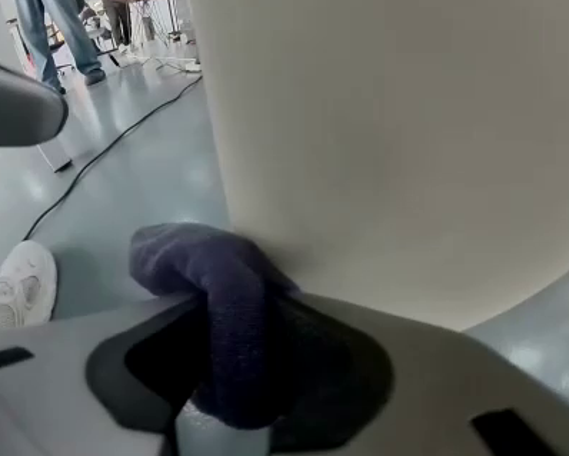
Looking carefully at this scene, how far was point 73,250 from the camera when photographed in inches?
9.81

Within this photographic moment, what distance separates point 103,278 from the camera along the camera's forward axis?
0.241 meters

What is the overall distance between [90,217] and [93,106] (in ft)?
2.610

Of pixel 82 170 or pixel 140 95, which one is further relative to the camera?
pixel 140 95

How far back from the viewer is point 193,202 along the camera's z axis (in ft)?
1.154

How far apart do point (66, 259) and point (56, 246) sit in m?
0.044

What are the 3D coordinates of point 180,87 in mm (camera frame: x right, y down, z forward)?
(-430, -595, 718)

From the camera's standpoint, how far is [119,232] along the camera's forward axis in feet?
0.945

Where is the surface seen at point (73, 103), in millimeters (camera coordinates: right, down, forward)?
(-1097, -618, 661)

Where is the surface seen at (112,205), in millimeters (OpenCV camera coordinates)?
(-314, -30, 316)

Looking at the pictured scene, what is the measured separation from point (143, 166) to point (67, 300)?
0.306 meters

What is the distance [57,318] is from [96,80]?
163.5 centimetres

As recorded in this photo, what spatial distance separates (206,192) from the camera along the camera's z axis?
36.9cm

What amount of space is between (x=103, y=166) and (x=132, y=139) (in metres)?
0.128

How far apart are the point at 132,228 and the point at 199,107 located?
19.21 inches

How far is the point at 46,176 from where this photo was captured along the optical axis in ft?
1.081

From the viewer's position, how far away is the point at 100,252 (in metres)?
0.261

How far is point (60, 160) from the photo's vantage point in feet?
1.100

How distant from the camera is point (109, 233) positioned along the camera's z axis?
28.3cm
